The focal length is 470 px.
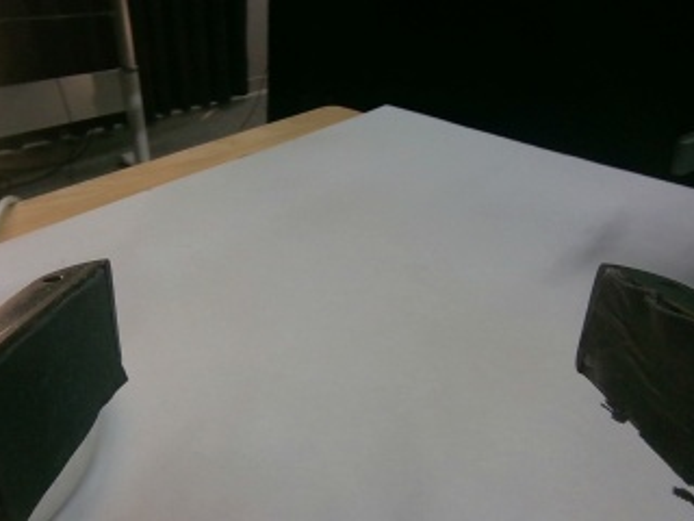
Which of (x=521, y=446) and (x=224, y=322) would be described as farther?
(x=224, y=322)

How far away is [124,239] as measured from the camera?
350mm

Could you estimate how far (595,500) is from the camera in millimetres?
223

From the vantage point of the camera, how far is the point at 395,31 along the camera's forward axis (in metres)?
1.040

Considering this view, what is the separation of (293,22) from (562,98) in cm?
74.6

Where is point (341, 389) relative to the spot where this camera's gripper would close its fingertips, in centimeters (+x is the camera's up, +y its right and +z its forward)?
(-6.3, -0.2, 14.4)

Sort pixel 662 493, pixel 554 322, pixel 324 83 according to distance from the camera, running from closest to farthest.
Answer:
pixel 662 493 → pixel 554 322 → pixel 324 83

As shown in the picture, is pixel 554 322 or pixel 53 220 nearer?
pixel 554 322

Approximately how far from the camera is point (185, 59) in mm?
1960

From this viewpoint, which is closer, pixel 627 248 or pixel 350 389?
pixel 350 389

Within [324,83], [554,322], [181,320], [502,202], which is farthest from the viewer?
[324,83]

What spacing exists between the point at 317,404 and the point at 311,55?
3.872 ft

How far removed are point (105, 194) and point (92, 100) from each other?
131.5 cm

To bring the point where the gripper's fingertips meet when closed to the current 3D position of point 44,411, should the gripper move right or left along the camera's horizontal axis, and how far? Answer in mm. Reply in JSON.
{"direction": "left", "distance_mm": 44}

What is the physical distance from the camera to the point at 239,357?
0.267 metres

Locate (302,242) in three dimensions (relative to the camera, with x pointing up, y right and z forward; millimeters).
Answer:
(15, -36, 373)

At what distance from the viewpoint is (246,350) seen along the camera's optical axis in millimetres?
272

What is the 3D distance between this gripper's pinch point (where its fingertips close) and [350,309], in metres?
0.200

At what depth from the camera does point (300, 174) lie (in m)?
0.474

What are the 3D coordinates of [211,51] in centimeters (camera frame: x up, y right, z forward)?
(93.5, -60.8, 205.0)

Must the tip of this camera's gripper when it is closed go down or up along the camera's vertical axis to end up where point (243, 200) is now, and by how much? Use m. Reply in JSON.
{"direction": "up", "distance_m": 0.061}

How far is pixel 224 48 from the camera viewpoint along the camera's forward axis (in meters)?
2.096

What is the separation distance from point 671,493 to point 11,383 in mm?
275

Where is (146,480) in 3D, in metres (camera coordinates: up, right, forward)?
(-0.098, -0.090, 0.202)

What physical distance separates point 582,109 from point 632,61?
0.312 ft

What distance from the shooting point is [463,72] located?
96.4cm

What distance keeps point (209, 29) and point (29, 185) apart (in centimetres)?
103.5
